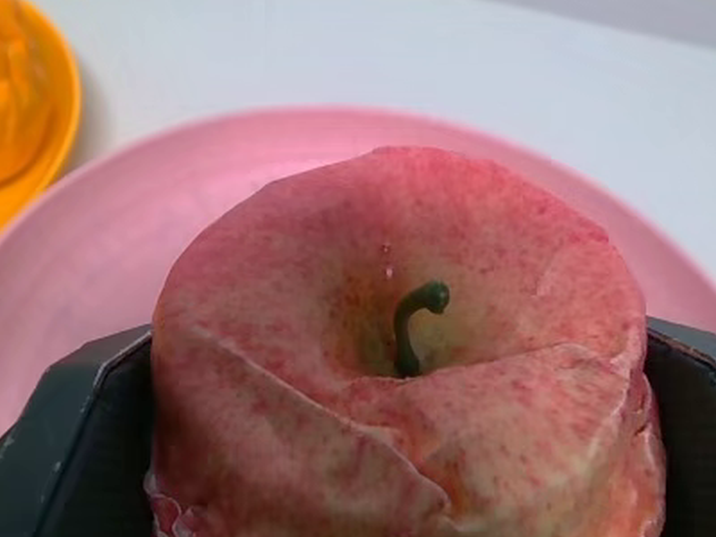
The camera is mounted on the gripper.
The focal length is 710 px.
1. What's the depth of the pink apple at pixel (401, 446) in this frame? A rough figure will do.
67 millimeters
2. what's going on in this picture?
a dark gripper is holding a wrinkled, reddish-pink apple with a green stem over a pink plate on a white surface, with something orange off to the left.
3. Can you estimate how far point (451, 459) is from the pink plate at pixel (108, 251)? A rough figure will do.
149 millimeters
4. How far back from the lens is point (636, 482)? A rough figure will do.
76 millimeters
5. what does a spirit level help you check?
whether a surface is level
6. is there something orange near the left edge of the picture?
yes, there is
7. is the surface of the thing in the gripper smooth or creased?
it's creased
